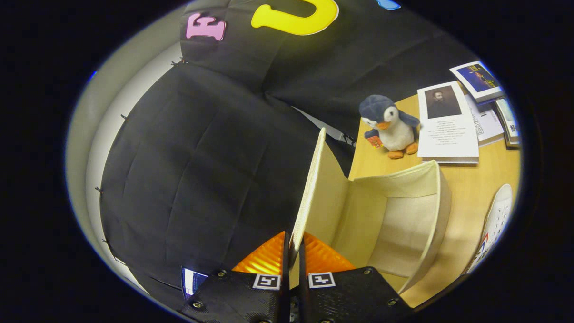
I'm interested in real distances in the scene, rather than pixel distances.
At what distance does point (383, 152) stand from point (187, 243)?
1100mm

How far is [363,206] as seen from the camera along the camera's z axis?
30.5 cm

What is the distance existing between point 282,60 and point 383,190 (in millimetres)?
762

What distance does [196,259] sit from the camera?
0.63 m

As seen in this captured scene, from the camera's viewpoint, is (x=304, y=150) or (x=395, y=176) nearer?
(x=395, y=176)

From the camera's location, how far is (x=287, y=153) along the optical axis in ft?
3.10

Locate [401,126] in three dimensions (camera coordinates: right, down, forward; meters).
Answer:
(0.300, -0.113, 0.322)

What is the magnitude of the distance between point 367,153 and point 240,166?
646mm

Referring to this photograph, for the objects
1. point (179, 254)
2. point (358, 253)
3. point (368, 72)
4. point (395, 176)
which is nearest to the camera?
point (395, 176)

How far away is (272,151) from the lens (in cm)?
91.7

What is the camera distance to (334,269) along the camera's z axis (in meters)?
0.07

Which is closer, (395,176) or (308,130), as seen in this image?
(395,176)

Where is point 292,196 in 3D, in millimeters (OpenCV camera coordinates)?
(32, 236, 912)

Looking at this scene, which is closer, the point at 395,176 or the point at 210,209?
the point at 395,176

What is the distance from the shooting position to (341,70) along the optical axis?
55.0 cm

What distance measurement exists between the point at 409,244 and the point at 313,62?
83.3cm

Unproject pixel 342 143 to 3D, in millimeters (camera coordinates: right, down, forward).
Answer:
(404, -157, 1079)

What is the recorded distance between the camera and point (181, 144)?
2.412ft

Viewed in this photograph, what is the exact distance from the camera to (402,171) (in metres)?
0.23

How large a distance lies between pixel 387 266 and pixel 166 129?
3.904 feet

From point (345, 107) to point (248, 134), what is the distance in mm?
586

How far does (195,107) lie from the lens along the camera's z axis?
78.5cm

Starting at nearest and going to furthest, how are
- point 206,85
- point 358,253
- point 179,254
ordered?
point 358,253 → point 179,254 → point 206,85
